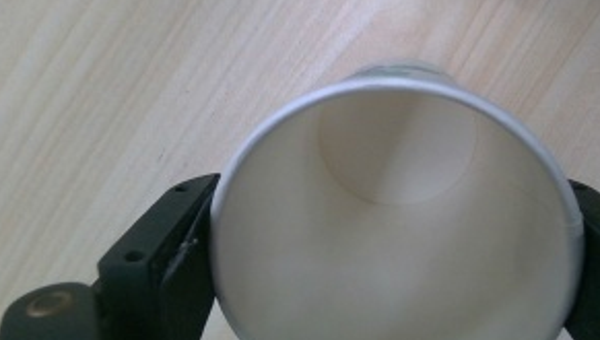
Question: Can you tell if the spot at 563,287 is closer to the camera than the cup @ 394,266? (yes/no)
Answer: yes

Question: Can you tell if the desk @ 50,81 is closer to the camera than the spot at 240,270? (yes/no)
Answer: no

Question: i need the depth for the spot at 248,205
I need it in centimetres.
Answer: 9

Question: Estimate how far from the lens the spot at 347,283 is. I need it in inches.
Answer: 4

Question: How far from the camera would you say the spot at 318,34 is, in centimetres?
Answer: 17

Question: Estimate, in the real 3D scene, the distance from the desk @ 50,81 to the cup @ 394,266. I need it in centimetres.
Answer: 16

